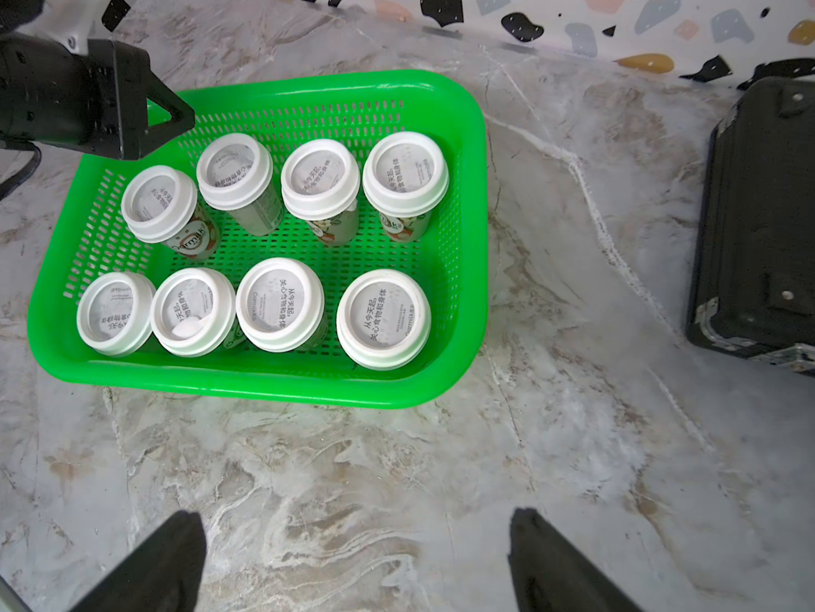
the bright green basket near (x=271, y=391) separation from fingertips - 17.1 cm
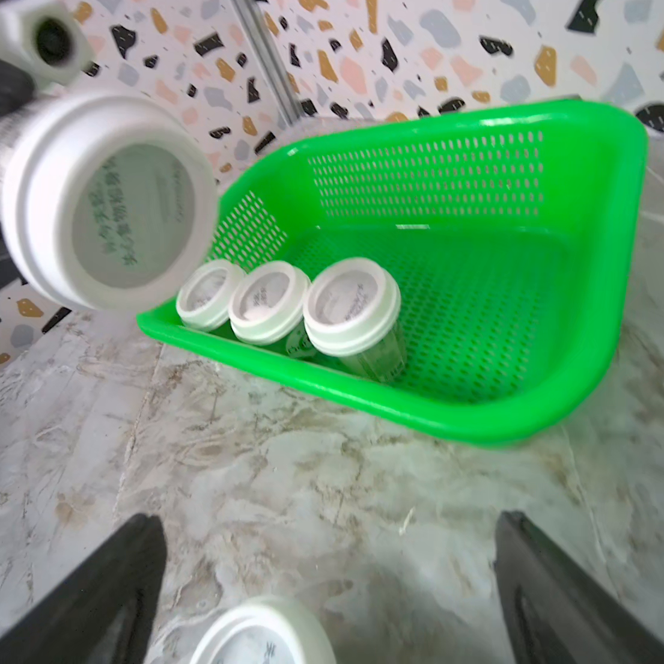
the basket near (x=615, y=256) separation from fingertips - 19.0 cm
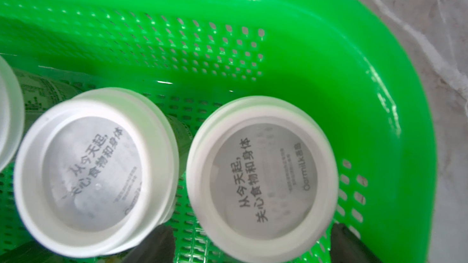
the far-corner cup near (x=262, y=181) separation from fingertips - 2.2 cm
